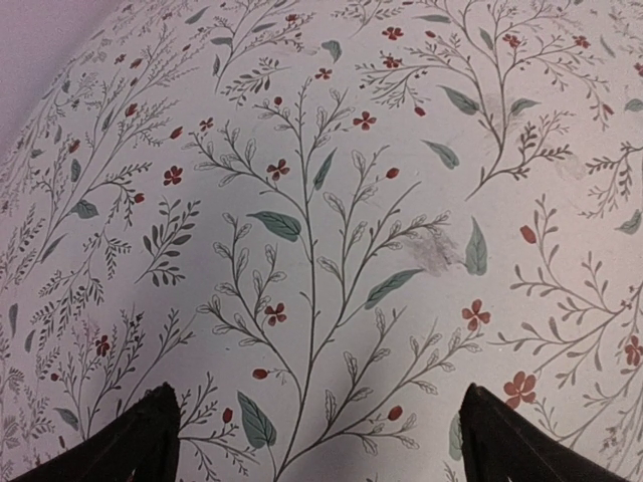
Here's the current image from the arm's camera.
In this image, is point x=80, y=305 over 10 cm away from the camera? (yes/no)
Yes

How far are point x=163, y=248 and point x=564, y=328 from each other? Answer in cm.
23.9 cm

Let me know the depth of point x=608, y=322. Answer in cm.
13.6 cm

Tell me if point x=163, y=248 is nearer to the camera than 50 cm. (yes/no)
Yes

